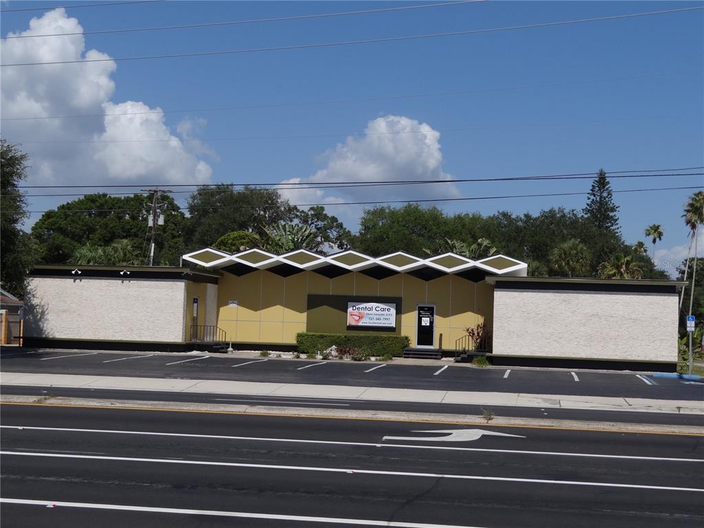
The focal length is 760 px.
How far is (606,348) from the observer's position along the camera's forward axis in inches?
1287

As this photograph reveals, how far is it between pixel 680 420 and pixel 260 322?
25107 mm

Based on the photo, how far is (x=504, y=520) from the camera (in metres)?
8.84

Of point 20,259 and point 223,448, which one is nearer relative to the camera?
point 223,448

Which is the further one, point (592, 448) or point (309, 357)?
point (309, 357)

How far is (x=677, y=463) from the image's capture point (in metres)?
12.4

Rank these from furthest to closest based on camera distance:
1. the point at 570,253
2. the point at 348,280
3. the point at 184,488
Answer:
the point at 570,253 > the point at 348,280 > the point at 184,488

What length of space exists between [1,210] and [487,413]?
22.6 m

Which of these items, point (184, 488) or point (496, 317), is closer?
point (184, 488)

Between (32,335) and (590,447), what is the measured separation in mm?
30065

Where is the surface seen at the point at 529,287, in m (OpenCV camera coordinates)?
(7.79, 1.04, 33.25)

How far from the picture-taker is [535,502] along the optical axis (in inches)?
380

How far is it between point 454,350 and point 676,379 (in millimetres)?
11170

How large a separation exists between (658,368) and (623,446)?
65.8ft

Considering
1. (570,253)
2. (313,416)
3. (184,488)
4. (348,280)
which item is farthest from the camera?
(570,253)

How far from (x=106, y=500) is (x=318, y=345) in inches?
1102

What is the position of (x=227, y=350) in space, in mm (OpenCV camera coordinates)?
(-6330, 4377, 38500)

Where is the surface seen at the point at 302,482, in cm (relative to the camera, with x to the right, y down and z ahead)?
(-69, 301, 1045)

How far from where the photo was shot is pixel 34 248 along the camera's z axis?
33.5 metres

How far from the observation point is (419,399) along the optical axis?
2047cm

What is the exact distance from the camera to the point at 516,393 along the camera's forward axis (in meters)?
22.6

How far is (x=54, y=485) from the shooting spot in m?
9.95

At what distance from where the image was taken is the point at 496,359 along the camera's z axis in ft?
110
